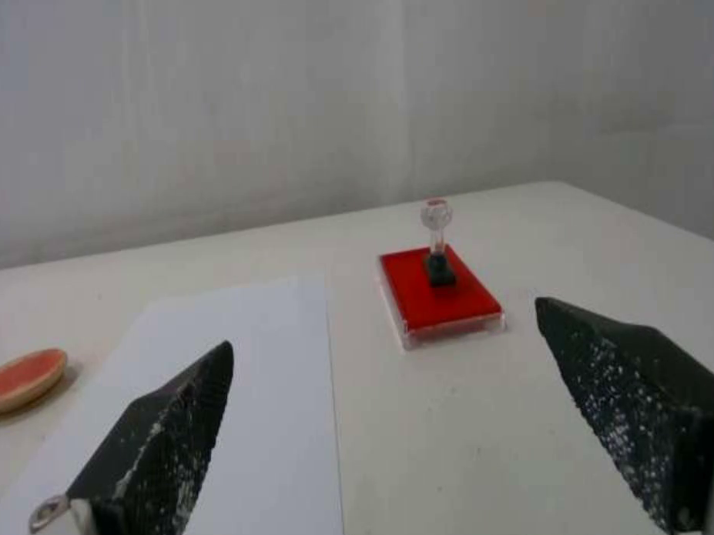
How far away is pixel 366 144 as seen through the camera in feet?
2.14

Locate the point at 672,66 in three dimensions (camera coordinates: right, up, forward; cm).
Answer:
(56.1, 26.9, 65.2)

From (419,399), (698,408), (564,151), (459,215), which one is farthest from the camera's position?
(564,151)

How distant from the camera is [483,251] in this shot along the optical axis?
47.3cm

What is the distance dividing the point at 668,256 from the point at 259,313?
452mm

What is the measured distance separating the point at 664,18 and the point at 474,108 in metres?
0.35

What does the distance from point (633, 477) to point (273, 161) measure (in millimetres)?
620

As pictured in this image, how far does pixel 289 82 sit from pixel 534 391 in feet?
1.68

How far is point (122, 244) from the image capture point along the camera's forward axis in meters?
0.65

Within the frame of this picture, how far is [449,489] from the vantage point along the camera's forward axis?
220mm

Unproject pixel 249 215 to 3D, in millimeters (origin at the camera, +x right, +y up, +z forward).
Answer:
(-190, 68, 660)

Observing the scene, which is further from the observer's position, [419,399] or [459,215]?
[459,215]

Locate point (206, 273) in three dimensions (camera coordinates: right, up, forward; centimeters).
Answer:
(-19.9, -0.6, 49.7)

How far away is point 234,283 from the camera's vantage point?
46.6 centimetres

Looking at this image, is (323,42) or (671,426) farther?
(323,42)

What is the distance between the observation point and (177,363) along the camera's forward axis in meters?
0.34

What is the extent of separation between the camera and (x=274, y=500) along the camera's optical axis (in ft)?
0.74

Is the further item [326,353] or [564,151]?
[564,151]

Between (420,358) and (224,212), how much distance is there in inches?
18.04

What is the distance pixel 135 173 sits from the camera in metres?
0.62

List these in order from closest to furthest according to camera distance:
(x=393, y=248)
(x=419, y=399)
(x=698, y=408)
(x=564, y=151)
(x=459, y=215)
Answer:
(x=698, y=408), (x=419, y=399), (x=393, y=248), (x=459, y=215), (x=564, y=151)

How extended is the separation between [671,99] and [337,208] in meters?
0.62

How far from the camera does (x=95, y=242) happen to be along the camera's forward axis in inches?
25.16
